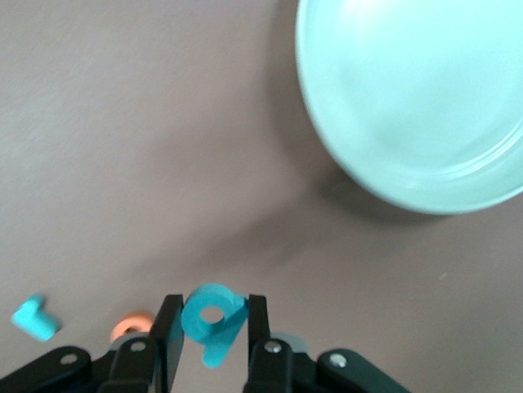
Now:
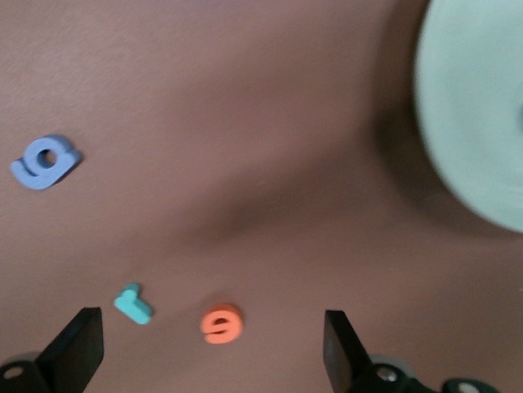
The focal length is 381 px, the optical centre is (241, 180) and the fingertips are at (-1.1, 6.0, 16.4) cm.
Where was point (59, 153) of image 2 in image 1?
out of view
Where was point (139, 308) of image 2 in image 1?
[42, 320]
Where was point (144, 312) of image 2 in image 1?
[48, 324]
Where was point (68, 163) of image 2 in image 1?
out of view
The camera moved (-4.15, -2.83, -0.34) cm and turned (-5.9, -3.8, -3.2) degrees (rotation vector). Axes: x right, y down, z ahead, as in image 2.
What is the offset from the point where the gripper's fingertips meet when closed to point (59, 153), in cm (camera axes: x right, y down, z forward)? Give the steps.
Same point in image 1: out of view, so can't triangulate
Depth by eye ~ 20.9 cm
Right of the camera = (x - centre x) * depth / focal length = (59 - 241) * 20.9 / 381 = -10.0 cm
Down from the camera = (y - centre y) * depth / focal length = (153 - 180) * 20.9 / 381 = -1.5 cm
Offset = (right, down, depth) - fingertips = (-10.0, -1.5, 20.9) - (-1.1, 6.0, 16.4) = (-8.9, -7.5, 4.5) cm
Between the fingers? no
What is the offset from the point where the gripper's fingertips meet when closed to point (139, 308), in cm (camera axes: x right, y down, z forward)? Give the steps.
Same point in image 1: (42, 320)
Lens distortion: small
With the camera's turn undone = (42, 320) rotated by (5.9, 3.8, 3.2) degrees = (72, 264)
Parallax in x = 72 - 139 = -67 px
Pixels from centre = 72 - 241 = -169 px
Depth = (focal length * move right - pixels from centre * move ahead) / parallax = (381 * (-4.15) - (-169) * (-0.34)) / (-67) = (-1581.15 - 57.46) / (-67) = -1638.61 / (-67) = 24.5 cm
Right of the camera = (x - centre x) * depth / focal length = (139 - 241) * 24.5 / 381 = -6.6 cm
Down from the camera = (y - centre y) * depth / focal length = (308 - 180) * 24.5 / 381 = 8.2 cm
Offset = (right, down, depth) - fingertips = (-6.6, 8.2, 24.5) - (-1.1, 6.0, 16.4) = (-5.5, 2.2, 8.1) cm
Between the fingers? no
